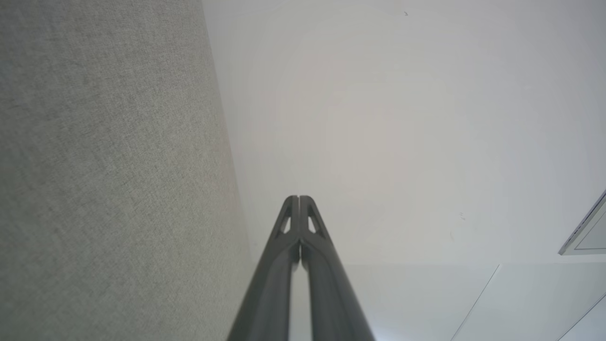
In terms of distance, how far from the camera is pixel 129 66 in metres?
0.18

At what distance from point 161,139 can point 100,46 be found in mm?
83

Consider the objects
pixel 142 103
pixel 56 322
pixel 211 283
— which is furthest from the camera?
pixel 211 283

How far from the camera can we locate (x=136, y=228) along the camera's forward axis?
7.02 inches

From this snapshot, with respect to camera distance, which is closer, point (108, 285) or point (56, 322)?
point (56, 322)

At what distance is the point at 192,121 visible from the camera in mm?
279

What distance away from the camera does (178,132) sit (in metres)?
0.24

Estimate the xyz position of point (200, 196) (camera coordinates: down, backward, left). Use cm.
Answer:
(2.0, -28.9, 12.8)

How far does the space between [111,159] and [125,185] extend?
0.02 metres

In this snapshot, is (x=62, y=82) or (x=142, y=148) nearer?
(x=62, y=82)

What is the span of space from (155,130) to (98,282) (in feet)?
0.42

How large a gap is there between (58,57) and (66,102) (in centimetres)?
2.5

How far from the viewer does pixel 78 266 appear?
0.13 m

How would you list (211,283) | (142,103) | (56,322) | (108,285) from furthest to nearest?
(211,283)
(142,103)
(108,285)
(56,322)

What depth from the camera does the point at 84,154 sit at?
138 millimetres

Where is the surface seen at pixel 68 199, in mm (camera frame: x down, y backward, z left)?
(11, -128, 136)

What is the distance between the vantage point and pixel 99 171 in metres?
0.15

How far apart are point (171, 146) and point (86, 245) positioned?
0.12 m

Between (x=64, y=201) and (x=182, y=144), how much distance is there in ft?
0.45

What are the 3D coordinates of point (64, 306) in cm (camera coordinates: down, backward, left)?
(7.2, -12.3, 13.6)

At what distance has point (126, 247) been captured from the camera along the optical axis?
168 mm

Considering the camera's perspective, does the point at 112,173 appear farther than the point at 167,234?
No

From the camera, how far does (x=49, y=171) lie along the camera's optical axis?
0.386ft
